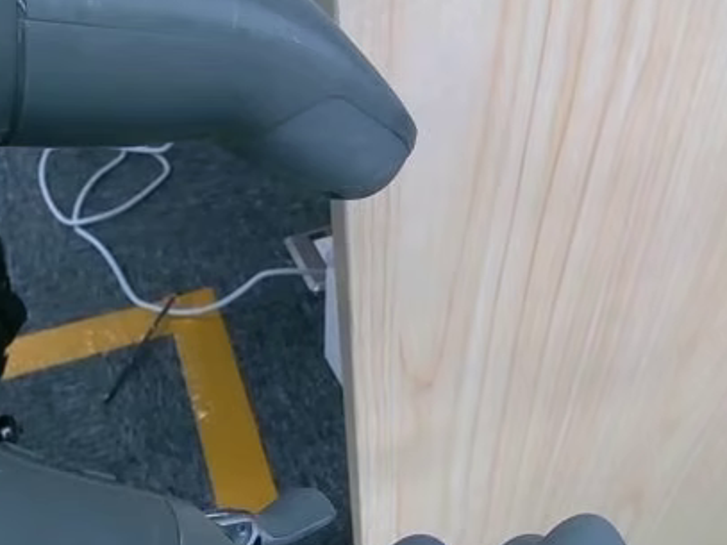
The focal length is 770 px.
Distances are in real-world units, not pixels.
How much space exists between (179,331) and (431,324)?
0.706 meters

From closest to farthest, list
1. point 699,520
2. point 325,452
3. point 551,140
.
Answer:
point 551,140
point 699,520
point 325,452

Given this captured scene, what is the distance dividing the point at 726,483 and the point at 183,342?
0.624m

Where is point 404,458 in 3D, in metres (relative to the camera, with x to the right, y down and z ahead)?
(0.018, 0.080, 0.324)

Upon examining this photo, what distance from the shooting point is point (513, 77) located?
210mm

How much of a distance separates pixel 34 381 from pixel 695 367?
2.451 feet

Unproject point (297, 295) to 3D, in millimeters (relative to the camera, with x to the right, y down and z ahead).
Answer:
(-80, 31, 967)

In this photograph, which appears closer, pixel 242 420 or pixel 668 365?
pixel 668 365

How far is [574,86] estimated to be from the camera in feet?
0.724

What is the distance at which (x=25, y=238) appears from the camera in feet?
3.440

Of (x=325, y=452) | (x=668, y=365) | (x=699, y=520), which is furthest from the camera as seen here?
(x=325, y=452)

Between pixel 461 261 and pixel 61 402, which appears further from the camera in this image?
pixel 61 402

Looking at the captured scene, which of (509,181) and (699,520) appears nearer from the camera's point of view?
(509,181)

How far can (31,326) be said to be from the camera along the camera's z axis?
943 mm

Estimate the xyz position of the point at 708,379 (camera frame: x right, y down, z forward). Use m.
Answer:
(0.178, 0.055, 0.382)

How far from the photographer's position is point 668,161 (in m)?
0.257

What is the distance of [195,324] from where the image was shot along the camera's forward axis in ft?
3.072

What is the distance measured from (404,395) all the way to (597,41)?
0.145m

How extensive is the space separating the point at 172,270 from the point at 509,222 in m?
0.807

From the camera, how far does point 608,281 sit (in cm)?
29.2

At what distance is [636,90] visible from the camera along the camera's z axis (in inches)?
9.06

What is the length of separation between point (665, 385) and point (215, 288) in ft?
2.278

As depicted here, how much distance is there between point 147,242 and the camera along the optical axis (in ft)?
3.408
